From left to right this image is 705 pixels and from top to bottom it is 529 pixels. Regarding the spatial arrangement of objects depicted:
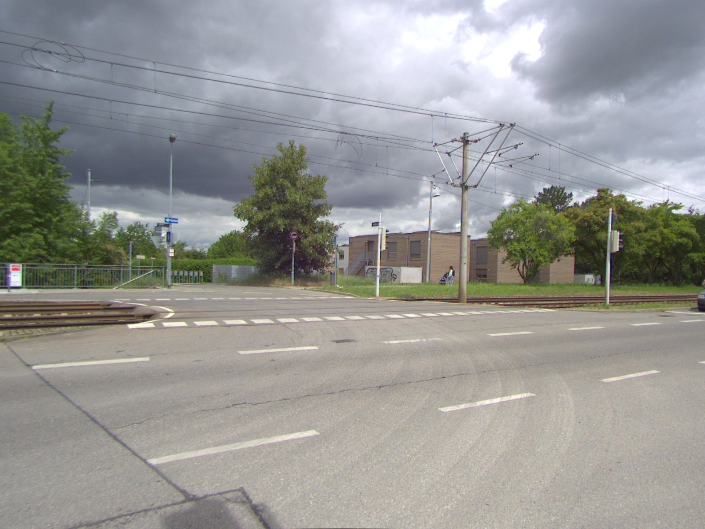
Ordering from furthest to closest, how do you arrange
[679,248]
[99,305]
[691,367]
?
[679,248] → [99,305] → [691,367]

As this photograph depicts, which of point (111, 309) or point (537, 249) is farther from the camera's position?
point (537, 249)

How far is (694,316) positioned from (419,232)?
118 feet

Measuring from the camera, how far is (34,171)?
80.7 feet

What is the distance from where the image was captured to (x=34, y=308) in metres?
12.3

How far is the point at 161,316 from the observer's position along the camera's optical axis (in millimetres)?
10218

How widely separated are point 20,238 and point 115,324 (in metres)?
19.2

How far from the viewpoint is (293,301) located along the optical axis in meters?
15.0

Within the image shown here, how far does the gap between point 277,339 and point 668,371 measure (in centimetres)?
659

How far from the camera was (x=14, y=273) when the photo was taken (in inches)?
804

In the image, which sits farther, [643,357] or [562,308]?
[562,308]

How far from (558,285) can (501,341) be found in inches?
1050

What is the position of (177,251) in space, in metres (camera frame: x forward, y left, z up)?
(56.13, 22.82, 1.57)

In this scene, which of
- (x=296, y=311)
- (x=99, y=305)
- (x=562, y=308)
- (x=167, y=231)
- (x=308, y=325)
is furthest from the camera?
(x=167, y=231)

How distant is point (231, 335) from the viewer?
857 centimetres

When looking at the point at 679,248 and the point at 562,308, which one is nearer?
the point at 562,308

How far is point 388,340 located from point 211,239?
228ft

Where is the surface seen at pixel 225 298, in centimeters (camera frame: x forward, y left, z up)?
(1579, 466, -119)

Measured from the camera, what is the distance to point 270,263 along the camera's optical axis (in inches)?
1176

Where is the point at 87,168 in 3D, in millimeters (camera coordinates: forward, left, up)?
(33545, 20736, 7205)

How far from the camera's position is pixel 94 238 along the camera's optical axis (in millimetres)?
24808

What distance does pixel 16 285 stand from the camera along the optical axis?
1929cm

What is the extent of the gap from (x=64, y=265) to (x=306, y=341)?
21359 millimetres
